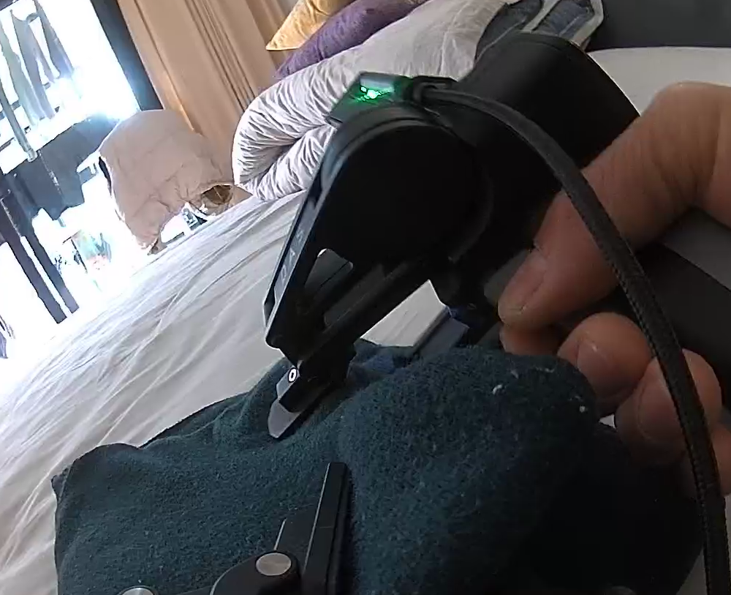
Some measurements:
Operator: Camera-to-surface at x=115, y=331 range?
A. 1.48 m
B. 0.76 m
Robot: B
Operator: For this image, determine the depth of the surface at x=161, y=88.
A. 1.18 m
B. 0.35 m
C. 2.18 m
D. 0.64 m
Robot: C
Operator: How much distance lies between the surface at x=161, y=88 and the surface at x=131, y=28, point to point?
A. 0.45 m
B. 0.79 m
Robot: A
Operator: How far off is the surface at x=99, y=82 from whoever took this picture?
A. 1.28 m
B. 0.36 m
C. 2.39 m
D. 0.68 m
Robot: C
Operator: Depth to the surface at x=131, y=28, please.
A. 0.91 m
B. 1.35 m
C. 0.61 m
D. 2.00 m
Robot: D
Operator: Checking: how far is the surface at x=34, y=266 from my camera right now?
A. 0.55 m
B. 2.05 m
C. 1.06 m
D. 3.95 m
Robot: B
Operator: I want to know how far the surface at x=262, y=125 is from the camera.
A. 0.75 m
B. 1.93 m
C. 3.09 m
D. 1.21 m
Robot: D
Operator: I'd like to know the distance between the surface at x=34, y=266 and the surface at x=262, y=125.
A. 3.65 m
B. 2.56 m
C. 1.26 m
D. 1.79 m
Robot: D
